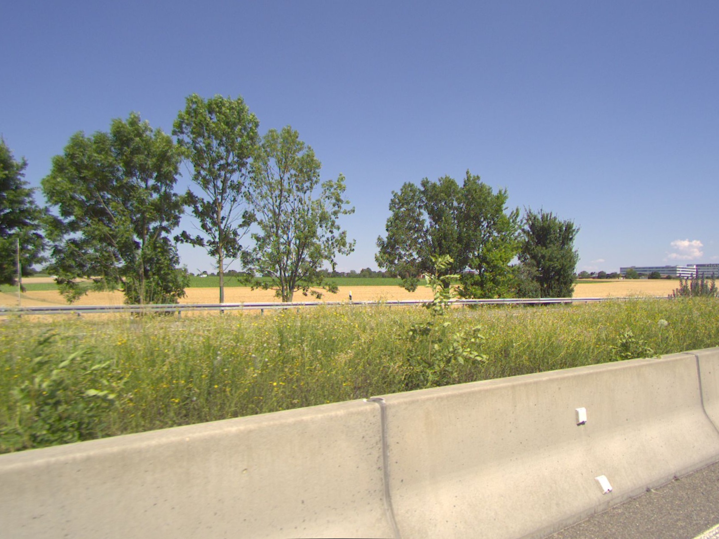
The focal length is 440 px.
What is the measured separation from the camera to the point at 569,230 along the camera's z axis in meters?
40.2

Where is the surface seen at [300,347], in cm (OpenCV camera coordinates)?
(-48, 61, 356)

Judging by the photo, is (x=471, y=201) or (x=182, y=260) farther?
(x=471, y=201)

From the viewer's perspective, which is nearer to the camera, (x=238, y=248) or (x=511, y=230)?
(x=238, y=248)

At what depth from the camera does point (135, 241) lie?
24121 millimetres

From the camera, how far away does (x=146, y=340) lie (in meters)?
2.91

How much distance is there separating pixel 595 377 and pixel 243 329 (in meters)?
2.62

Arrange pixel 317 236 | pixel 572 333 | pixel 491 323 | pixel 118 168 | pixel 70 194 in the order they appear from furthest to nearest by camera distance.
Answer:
pixel 317 236
pixel 118 168
pixel 70 194
pixel 491 323
pixel 572 333

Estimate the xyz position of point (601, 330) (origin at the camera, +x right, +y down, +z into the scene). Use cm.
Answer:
(259, 63, 486)

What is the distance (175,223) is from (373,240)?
46.3 ft

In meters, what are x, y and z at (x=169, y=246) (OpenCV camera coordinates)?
(-10.28, -1.21, 23.59)

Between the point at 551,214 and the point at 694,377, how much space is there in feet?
127

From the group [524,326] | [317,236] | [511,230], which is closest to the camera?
[524,326]

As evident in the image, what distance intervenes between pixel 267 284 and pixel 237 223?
393cm

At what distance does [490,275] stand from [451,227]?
542 centimetres

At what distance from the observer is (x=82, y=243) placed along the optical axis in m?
21.0

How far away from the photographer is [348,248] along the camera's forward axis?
27.8m

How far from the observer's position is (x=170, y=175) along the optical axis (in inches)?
853

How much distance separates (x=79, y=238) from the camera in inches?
838

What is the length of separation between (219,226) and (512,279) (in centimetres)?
2377

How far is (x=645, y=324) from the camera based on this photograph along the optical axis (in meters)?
5.20

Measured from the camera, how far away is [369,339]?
341 centimetres
